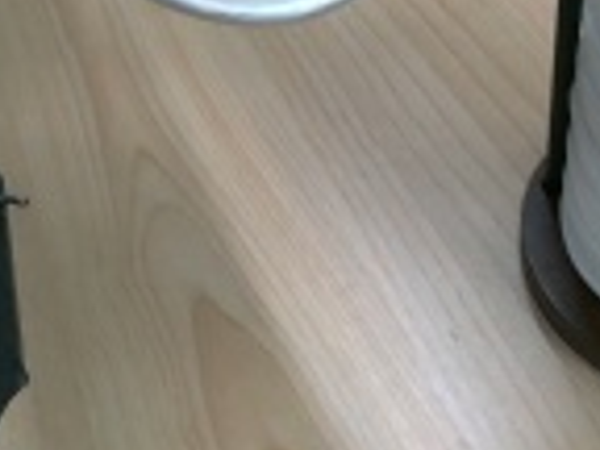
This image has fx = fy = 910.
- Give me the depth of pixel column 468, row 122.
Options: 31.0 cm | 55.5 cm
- 31.0 cm
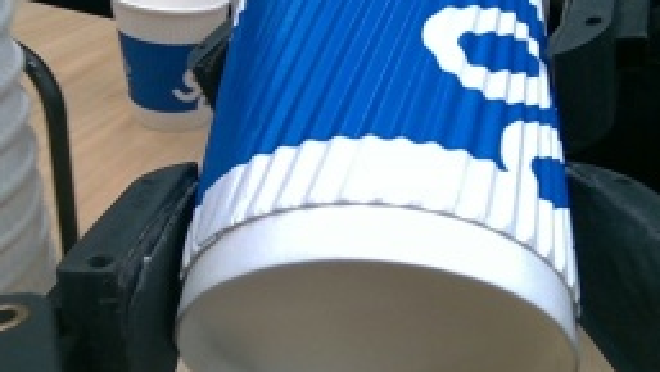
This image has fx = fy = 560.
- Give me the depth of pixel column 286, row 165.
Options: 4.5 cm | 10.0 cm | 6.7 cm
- 6.7 cm
